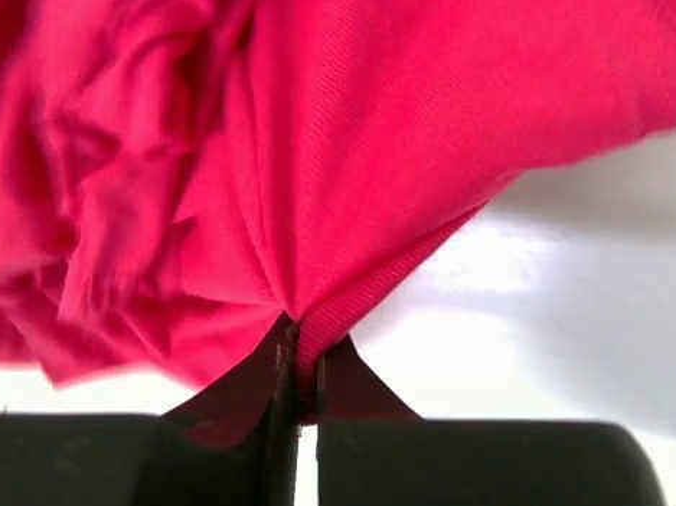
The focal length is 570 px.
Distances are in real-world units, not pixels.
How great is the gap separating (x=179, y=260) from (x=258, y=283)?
0.037 metres

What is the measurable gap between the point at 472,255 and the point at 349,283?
0.066 meters

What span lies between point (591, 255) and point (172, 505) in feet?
0.503

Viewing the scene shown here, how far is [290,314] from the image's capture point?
0.448ft

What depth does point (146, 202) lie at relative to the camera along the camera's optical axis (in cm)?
17.4

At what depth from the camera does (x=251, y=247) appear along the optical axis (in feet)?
0.520

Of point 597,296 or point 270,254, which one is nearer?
point 270,254

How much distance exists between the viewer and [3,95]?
176mm

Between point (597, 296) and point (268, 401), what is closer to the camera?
point (268, 401)

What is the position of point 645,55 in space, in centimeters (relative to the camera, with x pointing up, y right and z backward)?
(4.5, 6.9, -12.6)

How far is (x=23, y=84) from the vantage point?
173 mm

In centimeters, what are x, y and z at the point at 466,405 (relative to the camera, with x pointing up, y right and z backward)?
(-5.6, 4.7, -20.8)

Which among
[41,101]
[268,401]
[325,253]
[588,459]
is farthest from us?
[41,101]

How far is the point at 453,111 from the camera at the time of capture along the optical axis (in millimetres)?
137

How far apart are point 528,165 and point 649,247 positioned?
0.155 feet

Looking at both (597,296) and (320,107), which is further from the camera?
(597,296)

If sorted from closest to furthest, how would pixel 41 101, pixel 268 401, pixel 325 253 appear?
pixel 268 401 → pixel 325 253 → pixel 41 101

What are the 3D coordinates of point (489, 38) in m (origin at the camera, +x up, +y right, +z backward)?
(0.051, 0.036, -0.134)

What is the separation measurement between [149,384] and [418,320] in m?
0.162

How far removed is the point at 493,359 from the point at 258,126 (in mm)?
112

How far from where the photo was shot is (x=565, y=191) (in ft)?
0.532

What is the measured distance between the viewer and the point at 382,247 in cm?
13.4

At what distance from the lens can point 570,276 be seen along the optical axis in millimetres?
172
